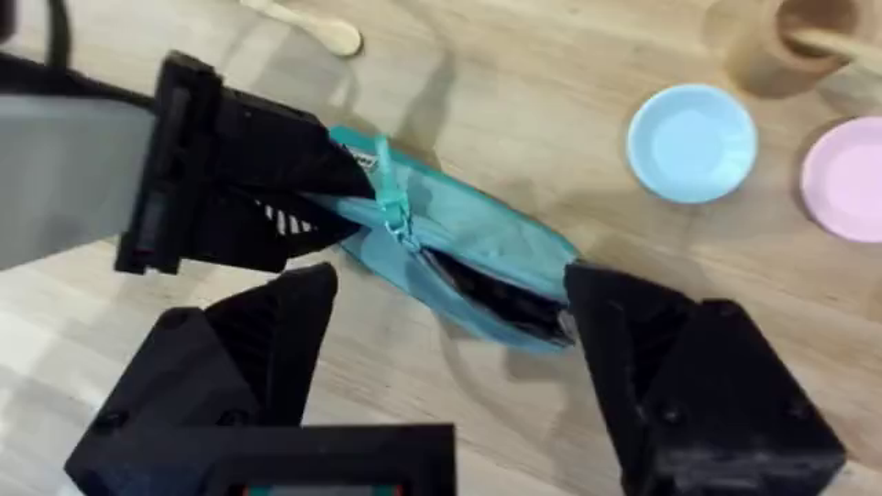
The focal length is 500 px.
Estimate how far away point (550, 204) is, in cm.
36.3
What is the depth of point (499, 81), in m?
0.371
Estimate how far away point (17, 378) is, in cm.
44.3
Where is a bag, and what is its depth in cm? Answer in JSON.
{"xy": [458, 248], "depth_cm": 27.7}
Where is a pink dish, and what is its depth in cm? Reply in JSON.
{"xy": [844, 160], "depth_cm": 32.3}
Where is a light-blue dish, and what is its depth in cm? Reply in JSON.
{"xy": [693, 128], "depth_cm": 33.9}
